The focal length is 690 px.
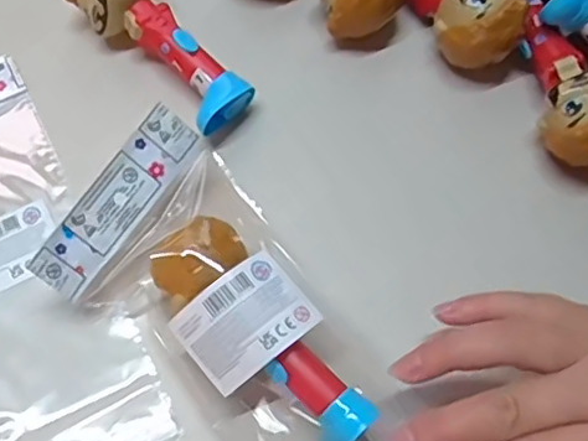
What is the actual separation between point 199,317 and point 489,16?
21.2 cm

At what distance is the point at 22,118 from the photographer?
0.372 metres

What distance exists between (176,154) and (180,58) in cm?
6.9

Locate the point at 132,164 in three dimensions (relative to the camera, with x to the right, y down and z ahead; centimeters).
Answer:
(-7.7, -2.7, 32.0)

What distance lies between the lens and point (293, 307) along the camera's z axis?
0.976 ft

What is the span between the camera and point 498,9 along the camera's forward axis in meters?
0.366

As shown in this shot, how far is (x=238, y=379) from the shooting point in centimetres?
29.2

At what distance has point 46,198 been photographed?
0.355 metres

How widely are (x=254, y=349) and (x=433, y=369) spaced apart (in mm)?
73

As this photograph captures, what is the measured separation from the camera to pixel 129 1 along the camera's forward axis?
37.0 cm

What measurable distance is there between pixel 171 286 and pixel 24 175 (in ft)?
0.388

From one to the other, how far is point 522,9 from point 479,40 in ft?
0.078

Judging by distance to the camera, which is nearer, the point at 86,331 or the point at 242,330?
the point at 242,330

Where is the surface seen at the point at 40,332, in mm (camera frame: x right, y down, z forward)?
(-123, 54, 323)

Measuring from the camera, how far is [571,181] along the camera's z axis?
38.3 cm

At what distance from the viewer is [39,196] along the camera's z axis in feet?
1.163

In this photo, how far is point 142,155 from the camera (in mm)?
322

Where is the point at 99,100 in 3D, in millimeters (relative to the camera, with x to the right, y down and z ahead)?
(-110, -67, 381)

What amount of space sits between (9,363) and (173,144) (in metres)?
0.131
